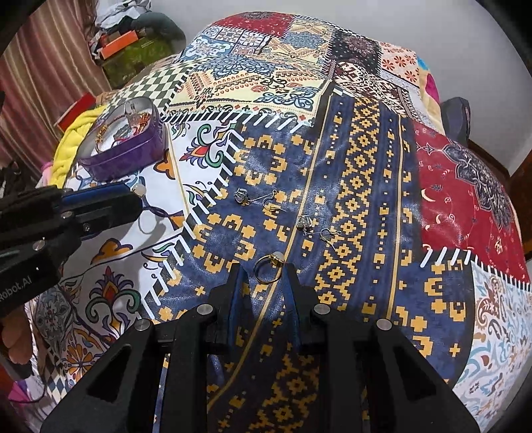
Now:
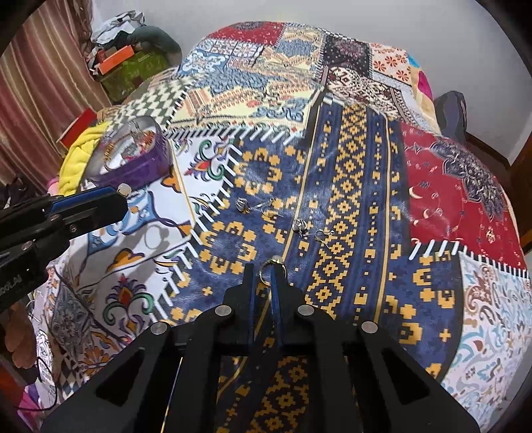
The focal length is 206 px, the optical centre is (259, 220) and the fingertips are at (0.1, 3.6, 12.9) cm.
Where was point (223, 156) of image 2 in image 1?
[223, 141]
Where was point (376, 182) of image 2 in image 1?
[387, 180]
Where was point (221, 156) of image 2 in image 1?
[221, 141]
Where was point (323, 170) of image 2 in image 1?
[332, 163]
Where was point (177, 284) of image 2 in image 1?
[167, 282]
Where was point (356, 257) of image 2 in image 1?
[364, 262]
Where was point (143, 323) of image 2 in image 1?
[129, 322]
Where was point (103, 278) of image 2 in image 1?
[88, 270]
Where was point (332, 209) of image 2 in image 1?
[340, 206]
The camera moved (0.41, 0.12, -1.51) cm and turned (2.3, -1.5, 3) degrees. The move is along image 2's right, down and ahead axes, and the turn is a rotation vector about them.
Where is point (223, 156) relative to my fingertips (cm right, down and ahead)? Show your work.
In image 1: (223, 141)
Lens distortion: small
Without the rotation = (223, 141) rotated by (-2.3, 1.5, -3) degrees = (225, 152)
Shift in y = 152 - 156 = -4 px, too small to triangulate
Depth by eye ≈ 18.2 cm
Right of the camera ≈ -3.3 cm
Down from the camera ≈ -5.9 cm
From the fingertips = (right, down, depth) - fingertips = (-3.3, -5.9, 18.2) - (0.1, 3.6, 12.9) = (-3.4, -9.5, 5.3) cm
Between the fingers? no
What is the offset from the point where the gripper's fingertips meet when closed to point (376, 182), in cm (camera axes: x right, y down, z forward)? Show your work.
In image 1: (387, 180)
Lens distortion: too large to triangulate
Depth by eye ≈ 14.9 cm
Right of the camera ≈ 9.8 cm
Down from the camera ≈ -3.2 cm
From the fingertips = (right, down, depth) - fingertips = (9.8, -3.2, 14.9) - (0.1, 3.6, 12.9) = (9.7, -6.8, 2.0) cm
Between the fingers? no
